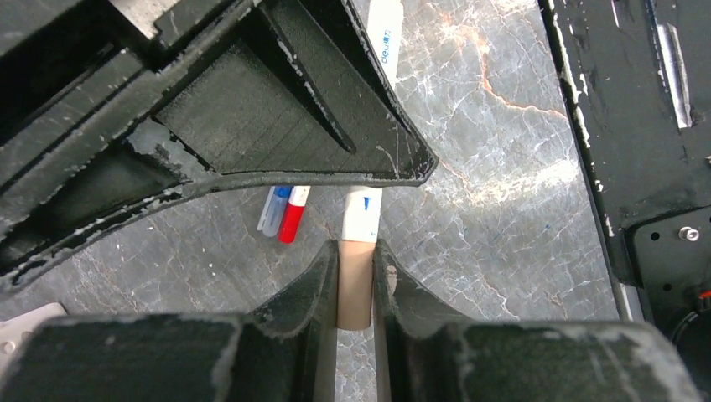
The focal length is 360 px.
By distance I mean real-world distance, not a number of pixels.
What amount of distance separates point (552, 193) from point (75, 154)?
277mm

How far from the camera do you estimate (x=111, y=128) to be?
0.065 meters

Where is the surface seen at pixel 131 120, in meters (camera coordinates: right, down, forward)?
(-0.043, -0.015, 0.067)

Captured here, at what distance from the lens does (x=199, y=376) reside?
32mm

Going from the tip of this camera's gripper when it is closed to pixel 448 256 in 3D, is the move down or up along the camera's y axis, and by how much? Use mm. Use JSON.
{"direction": "down", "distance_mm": 23}

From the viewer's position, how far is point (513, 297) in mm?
278

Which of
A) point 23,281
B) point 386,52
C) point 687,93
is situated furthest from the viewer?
point 687,93

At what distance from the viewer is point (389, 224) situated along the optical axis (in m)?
0.274

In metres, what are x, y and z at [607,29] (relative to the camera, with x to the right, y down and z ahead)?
(0.169, -0.119, 0.246)

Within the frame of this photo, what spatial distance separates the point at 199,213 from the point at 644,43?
1.124 ft

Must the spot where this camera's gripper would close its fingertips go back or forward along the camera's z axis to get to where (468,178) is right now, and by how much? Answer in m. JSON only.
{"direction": "forward", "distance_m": 0.117}

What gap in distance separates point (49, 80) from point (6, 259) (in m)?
0.032

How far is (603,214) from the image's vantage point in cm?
26.4

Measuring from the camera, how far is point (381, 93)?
0.116m

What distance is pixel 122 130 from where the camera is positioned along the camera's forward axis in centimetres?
6.7

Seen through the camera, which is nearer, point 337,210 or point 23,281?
point 23,281

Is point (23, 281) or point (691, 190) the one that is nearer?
point (23, 281)

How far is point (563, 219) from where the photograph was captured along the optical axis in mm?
267

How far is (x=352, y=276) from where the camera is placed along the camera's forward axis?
0.125m

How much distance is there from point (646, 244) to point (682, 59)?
12.9 centimetres

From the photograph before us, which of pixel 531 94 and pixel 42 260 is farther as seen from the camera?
pixel 531 94

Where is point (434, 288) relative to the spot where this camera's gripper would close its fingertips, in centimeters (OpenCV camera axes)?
(5.9, 4.8, 13.1)

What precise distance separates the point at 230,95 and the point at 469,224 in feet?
0.721

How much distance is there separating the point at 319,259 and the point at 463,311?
0.653 ft

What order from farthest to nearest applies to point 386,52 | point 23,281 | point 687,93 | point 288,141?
point 687,93 → point 386,52 → point 288,141 → point 23,281

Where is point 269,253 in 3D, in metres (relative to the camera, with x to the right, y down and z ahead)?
(-0.072, 0.040, 0.283)

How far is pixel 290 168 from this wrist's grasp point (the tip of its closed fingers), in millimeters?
58
